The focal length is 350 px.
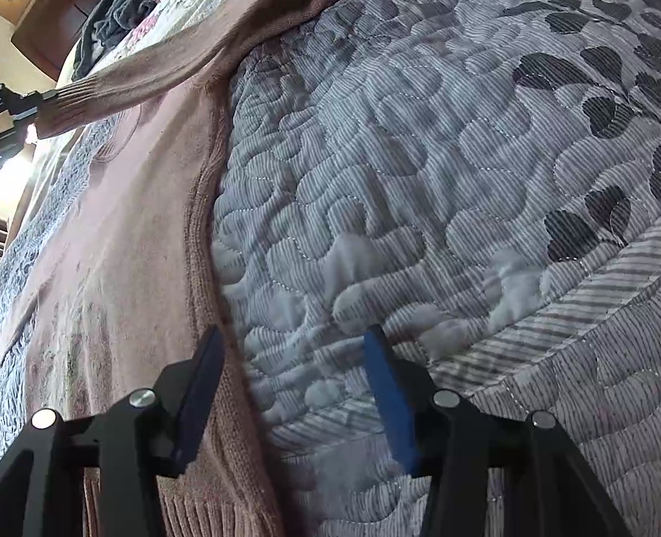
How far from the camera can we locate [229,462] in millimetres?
131

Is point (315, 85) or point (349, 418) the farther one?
point (315, 85)

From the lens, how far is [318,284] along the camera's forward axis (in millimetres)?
145

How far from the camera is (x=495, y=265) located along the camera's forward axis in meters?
0.114

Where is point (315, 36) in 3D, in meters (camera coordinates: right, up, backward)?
(-0.007, 0.165, -0.205)

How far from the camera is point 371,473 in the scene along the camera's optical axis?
113 mm

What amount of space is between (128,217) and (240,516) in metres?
0.261

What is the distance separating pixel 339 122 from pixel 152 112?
33.9 cm

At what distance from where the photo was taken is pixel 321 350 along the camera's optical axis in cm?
13.7

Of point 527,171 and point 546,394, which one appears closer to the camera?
point 546,394

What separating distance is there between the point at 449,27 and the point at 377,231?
0.128m

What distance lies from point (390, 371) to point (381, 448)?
0.044m

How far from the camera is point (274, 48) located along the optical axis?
0.224 m

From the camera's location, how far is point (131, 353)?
0.204m

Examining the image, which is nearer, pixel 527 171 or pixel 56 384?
pixel 527 171

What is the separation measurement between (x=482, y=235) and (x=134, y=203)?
0.286 m

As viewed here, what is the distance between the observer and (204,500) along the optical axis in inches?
5.44

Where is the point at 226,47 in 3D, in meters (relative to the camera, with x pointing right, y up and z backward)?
(-0.082, 0.183, -0.233)

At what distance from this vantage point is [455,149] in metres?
0.130

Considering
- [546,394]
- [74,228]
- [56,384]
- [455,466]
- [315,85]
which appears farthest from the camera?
[74,228]

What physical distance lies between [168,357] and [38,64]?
2.230 meters

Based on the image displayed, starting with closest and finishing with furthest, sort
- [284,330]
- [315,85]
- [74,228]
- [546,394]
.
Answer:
[546,394] → [284,330] → [315,85] → [74,228]

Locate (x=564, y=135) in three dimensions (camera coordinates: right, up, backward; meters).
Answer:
(0.093, 0.049, -0.104)
